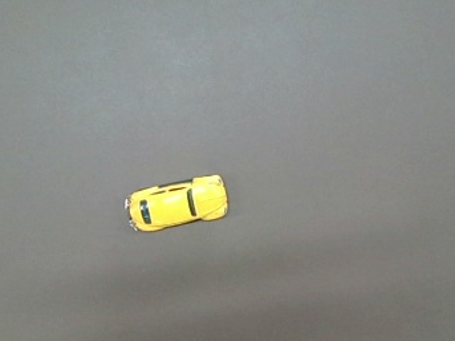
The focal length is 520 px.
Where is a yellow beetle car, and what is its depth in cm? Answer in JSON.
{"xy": [175, 202], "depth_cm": 54.5}
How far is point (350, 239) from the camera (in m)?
0.585
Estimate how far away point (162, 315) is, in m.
0.595
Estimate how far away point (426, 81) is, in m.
0.556
